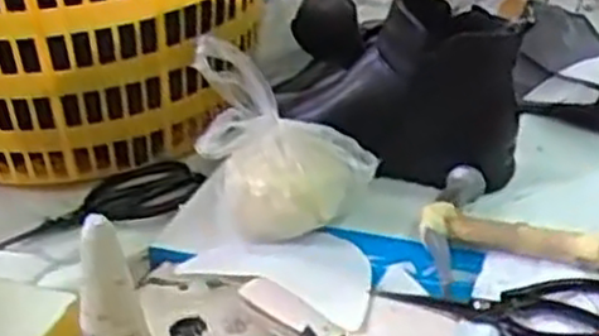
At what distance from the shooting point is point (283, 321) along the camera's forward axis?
0.601m

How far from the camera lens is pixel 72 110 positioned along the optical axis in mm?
792

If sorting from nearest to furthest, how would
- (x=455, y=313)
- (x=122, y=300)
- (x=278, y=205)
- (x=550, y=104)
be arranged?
(x=122, y=300) → (x=455, y=313) → (x=278, y=205) → (x=550, y=104)

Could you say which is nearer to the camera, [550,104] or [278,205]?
[278,205]

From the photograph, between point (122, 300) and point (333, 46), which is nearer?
point (122, 300)

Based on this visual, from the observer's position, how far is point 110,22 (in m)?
0.750

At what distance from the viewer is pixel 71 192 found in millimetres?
816

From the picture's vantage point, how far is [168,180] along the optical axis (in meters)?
0.820

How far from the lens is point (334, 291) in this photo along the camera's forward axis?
0.637m

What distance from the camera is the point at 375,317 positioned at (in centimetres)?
59.6

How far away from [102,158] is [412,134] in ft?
0.966

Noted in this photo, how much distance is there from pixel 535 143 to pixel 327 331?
0.981 ft

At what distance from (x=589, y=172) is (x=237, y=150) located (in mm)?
301

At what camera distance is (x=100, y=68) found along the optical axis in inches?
30.27

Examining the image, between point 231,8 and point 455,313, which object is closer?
point 455,313

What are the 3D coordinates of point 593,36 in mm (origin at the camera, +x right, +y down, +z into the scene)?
(284, -127, 861)

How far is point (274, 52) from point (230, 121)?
0.906 ft

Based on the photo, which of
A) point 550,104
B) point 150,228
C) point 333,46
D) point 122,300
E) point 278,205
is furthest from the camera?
point 333,46

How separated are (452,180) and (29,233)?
34.8 centimetres

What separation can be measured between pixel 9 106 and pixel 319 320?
0.363m

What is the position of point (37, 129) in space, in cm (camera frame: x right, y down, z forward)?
(-22.9, -3.4, 79.5)

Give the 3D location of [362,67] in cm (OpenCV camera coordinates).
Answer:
(5.1, -8.2, 73.4)

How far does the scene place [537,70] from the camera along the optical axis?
0.848 meters
